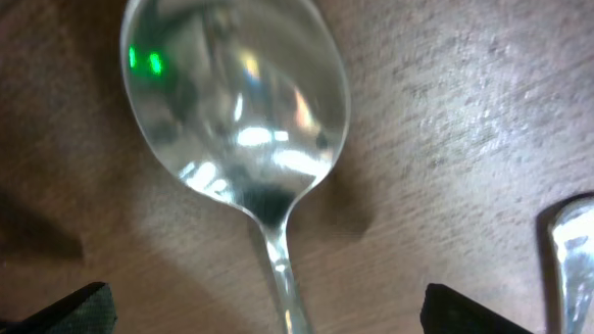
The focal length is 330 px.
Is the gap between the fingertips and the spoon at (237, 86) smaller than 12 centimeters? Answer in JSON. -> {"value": true}
